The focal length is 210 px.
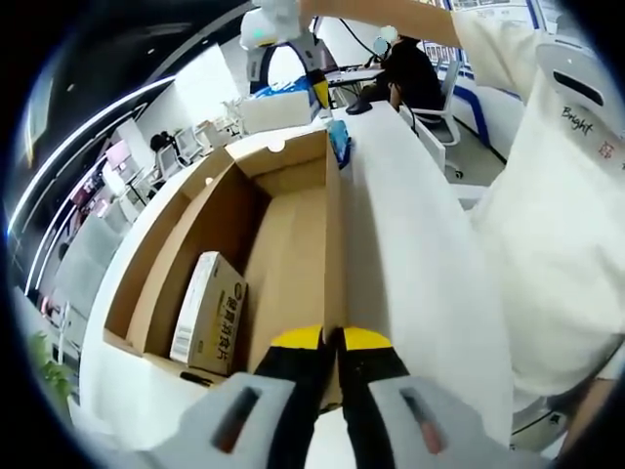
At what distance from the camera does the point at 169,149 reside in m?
2.138

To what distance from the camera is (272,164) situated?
284 millimetres

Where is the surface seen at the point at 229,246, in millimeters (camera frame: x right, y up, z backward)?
(-128, -12, -252)

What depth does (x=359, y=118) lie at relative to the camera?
1.715 ft

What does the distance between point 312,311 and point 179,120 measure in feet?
18.170

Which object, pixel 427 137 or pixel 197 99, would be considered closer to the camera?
pixel 427 137

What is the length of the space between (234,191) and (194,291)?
0.169 meters

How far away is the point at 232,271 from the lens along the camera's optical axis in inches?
8.29

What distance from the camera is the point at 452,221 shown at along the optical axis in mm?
214

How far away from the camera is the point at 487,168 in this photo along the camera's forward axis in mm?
1300

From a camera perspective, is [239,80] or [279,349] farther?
[239,80]

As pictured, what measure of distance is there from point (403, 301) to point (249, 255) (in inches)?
7.93

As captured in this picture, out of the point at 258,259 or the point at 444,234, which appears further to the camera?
the point at 258,259

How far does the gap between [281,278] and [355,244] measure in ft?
0.307

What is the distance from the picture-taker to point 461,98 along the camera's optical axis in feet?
5.185

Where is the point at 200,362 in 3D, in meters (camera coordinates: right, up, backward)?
(-0.111, -0.110, -0.131)

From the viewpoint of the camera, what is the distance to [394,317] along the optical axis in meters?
0.169
